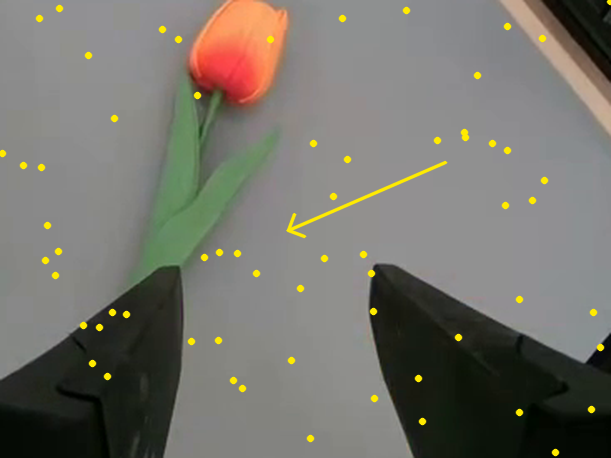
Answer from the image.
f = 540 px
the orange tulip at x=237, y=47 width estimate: 0.033 m
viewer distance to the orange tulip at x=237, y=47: 0.212 m
